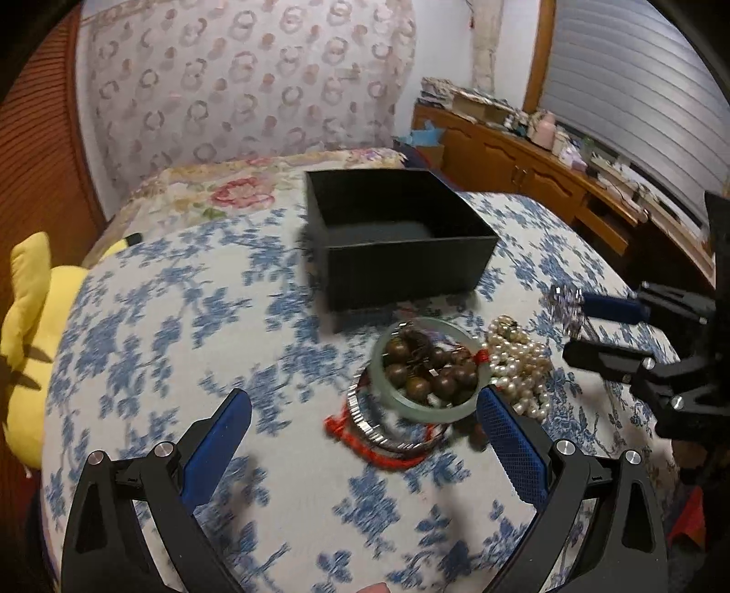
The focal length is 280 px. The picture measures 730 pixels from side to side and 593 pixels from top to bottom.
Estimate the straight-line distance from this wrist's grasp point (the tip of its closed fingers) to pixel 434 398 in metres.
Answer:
0.040

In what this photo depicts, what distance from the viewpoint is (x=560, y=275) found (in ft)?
0.863

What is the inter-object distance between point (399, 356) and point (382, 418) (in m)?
0.036

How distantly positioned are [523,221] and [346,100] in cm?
189.0

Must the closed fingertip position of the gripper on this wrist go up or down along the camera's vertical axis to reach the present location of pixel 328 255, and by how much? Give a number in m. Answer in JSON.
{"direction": "up", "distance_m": 0.066}

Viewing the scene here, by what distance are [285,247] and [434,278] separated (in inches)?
5.29

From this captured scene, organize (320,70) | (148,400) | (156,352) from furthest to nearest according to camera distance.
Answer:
(320,70) → (156,352) → (148,400)

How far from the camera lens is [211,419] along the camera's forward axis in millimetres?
82

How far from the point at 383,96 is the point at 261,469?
2.252 metres

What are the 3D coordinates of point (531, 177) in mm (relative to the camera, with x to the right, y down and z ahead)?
(861, -689, 1145)

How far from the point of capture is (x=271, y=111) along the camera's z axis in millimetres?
1474

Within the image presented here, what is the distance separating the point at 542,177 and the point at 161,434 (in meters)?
1.584

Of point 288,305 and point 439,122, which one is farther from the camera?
point 439,122

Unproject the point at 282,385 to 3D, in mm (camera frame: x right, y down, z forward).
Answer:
(-49, 44, 158)

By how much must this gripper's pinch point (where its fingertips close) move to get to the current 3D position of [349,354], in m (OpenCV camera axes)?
(-0.009, -0.007, 0.046)

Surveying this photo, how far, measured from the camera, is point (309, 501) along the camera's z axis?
4.53 inches

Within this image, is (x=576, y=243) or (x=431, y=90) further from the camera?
(x=431, y=90)

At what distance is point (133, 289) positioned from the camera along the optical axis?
19.4cm

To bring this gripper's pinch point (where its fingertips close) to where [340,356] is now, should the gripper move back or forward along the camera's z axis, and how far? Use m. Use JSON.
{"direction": "forward", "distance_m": 0.045}

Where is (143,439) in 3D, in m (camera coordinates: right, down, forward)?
(-0.136, 0.079, 0.117)

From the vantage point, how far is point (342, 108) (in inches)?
64.16

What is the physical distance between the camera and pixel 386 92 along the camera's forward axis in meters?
1.610

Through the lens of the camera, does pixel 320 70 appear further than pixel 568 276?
Yes

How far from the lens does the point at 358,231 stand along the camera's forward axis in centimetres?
26.7

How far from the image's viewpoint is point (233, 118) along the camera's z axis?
1393 mm

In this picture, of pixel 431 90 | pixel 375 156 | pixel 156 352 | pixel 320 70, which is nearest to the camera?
pixel 156 352

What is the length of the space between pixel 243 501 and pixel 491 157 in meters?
1.774
